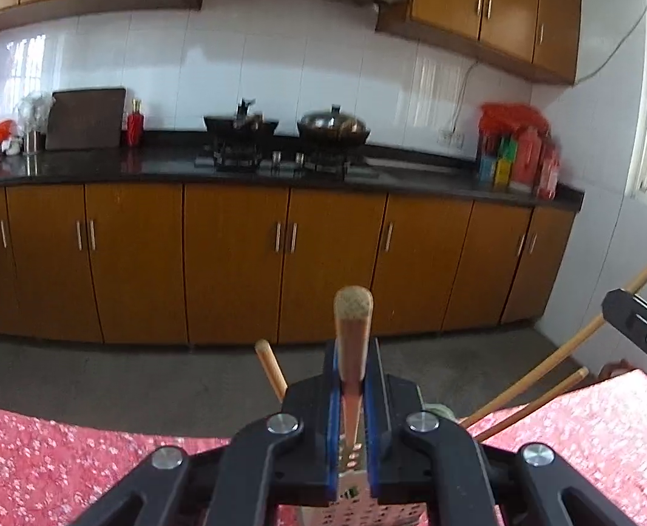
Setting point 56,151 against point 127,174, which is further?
point 56,151

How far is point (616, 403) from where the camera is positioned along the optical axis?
1.666 feet

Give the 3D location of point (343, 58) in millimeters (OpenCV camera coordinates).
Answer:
(85, -1005, 1645)

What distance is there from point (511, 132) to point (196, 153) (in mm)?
1601

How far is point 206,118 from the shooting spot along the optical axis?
1343 mm

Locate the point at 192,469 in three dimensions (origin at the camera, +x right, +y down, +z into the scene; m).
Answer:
(-0.029, 0.043, 0.067)

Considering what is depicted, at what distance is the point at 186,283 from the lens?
1335mm

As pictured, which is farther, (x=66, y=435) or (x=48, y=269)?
(x=48, y=269)

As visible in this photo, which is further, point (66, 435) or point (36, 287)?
point (36, 287)

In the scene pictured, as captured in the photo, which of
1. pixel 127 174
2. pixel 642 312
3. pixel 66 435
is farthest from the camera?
pixel 127 174

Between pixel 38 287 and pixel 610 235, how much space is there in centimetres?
261.5

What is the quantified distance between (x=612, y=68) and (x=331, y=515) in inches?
86.90

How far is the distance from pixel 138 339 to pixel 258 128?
0.964 metres

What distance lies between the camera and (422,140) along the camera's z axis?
190.7 centimetres

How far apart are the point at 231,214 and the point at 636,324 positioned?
4.123 feet

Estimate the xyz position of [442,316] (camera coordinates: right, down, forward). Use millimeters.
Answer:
(561, 254, 1702)

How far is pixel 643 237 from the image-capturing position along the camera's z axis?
128.0 cm

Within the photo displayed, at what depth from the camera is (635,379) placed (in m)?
0.570

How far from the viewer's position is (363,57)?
166.3cm

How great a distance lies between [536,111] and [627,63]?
2.206 feet

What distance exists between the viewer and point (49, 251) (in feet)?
3.729

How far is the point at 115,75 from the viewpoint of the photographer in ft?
4.640

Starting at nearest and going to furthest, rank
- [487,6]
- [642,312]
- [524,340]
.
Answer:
[642,312] < [487,6] < [524,340]
